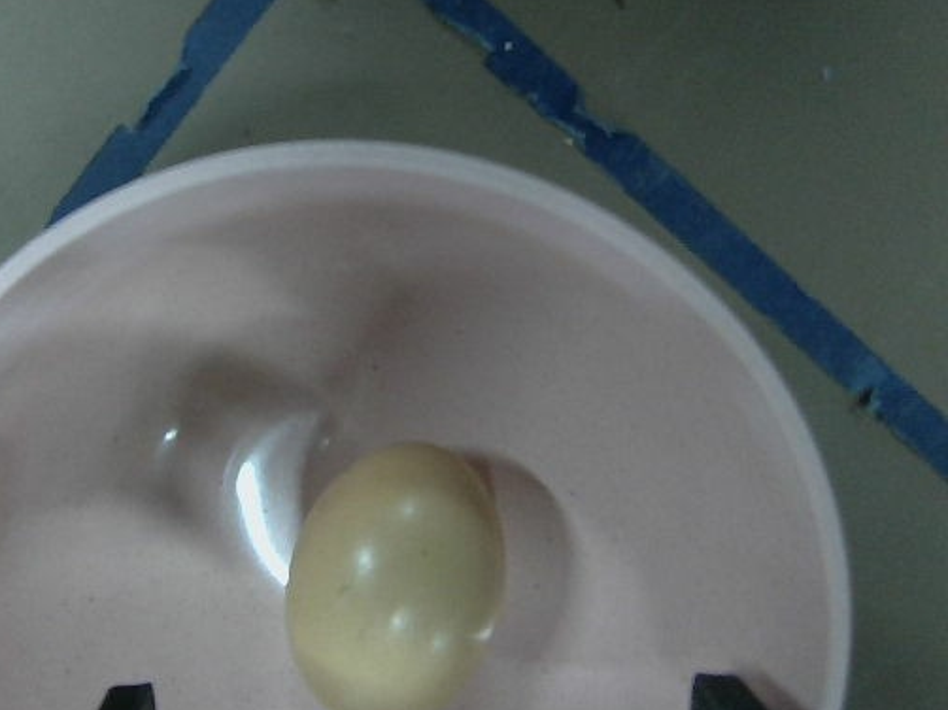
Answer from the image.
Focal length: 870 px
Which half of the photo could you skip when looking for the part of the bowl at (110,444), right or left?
right

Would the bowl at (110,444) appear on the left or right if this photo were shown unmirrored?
left

